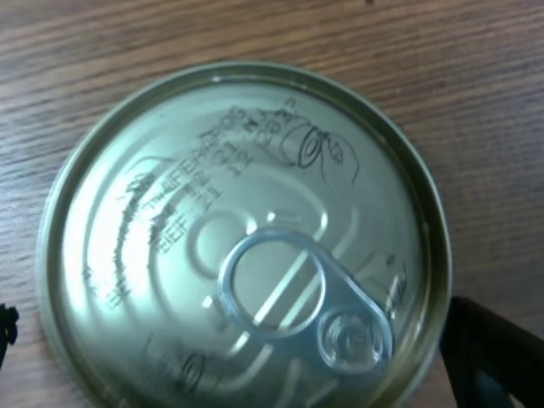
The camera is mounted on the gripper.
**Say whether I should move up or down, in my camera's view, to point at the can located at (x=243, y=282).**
up

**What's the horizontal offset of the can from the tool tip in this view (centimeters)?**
right 0.5 centimetres

